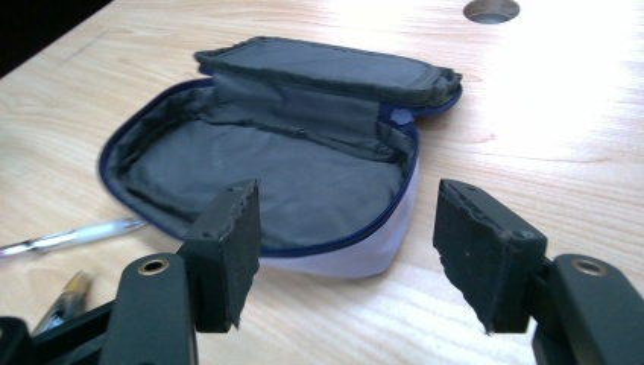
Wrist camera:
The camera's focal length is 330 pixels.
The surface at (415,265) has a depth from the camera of 19 centimetres.
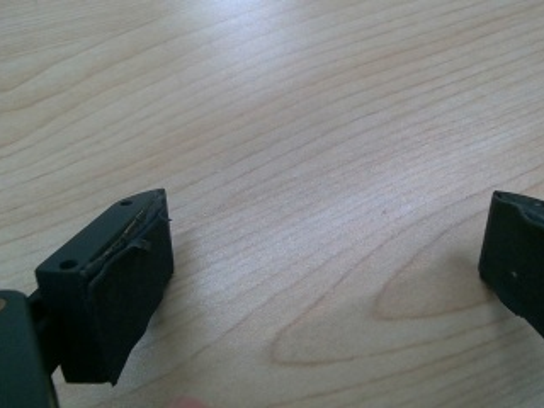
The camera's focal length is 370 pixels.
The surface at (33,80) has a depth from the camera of 13 centimetres.
